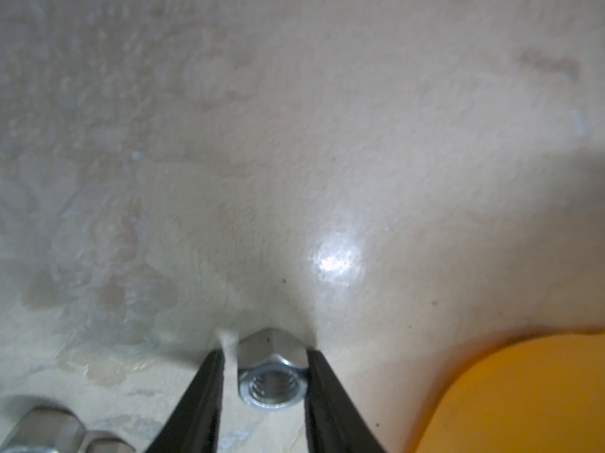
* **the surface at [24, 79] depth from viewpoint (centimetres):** 4.7
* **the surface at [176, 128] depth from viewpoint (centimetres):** 5.7
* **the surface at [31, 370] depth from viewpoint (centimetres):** 7.9
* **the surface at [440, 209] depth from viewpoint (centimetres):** 8.0
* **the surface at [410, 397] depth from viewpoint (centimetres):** 11.9
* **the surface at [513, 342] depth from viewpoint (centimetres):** 11.3
